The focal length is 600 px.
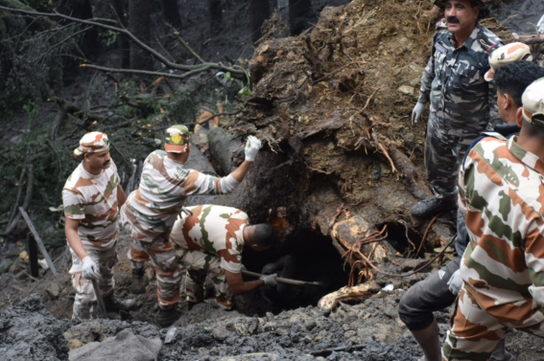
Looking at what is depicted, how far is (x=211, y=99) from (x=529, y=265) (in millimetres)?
6870

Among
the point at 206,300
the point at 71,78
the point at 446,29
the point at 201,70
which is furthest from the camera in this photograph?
the point at 71,78

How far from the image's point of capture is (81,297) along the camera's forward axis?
5.35 meters

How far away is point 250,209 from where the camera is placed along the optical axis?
6.25 m

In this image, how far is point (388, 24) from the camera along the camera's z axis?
6.49m

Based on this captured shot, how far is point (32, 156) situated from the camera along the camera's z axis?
26.8ft

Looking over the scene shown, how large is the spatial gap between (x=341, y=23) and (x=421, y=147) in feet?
5.66

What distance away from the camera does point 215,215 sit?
5721mm

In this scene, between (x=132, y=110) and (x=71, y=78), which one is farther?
(x=71, y=78)

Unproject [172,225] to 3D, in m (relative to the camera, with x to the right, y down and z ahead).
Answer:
(-0.92, 0.42, 5.59)

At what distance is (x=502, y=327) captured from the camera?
2.40 meters

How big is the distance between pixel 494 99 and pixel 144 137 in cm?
516

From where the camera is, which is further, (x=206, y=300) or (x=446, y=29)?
(x=206, y=300)

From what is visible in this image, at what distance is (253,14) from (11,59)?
4085 millimetres

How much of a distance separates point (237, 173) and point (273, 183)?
3.74 ft

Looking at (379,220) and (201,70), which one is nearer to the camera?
(379,220)

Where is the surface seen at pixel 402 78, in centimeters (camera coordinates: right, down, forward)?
(131, -103, 604)

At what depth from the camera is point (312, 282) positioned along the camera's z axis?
20.0 feet

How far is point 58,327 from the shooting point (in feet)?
11.3

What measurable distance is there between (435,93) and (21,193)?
617cm

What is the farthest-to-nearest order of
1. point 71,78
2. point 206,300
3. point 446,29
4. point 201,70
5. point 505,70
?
point 71,78 > point 201,70 > point 206,300 > point 446,29 > point 505,70

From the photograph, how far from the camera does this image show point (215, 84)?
883cm

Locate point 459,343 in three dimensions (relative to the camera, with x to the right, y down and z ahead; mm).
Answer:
(767, 669, 2463)
